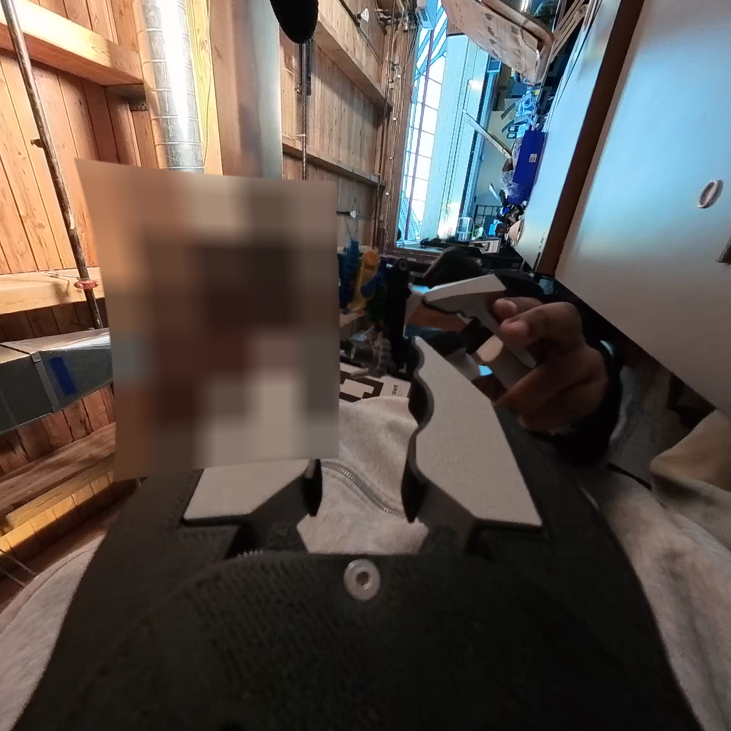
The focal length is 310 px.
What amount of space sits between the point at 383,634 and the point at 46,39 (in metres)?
2.659

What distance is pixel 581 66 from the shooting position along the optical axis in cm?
77.8

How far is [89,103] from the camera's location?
198.8 cm

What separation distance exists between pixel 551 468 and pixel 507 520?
2.0 centimetres

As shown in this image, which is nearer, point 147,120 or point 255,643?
point 255,643

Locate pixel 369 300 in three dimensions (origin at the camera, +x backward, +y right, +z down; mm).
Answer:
(-132, 2, -28)

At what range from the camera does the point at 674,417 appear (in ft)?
3.550

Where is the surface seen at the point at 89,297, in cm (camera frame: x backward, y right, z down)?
(-177.3, -156.6, -38.9)

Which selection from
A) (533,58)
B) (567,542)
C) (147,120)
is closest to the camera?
(567,542)

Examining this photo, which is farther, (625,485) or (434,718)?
(625,485)

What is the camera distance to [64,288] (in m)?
1.736

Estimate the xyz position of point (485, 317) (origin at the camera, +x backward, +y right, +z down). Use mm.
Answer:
(-171, 66, -27)

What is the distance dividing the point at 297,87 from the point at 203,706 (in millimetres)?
4835

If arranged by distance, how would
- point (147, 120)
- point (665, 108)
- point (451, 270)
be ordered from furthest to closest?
point (147, 120) → point (665, 108) → point (451, 270)

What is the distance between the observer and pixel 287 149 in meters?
3.547

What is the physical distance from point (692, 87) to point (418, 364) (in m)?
0.374

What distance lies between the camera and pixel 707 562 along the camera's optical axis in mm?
118

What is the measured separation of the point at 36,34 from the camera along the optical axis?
4.798 feet

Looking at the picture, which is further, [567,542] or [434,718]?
[567,542]

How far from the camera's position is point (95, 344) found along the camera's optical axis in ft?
5.225

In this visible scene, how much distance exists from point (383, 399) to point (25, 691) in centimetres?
36.4

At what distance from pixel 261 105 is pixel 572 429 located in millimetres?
2776

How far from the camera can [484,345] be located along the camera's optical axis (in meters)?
0.233
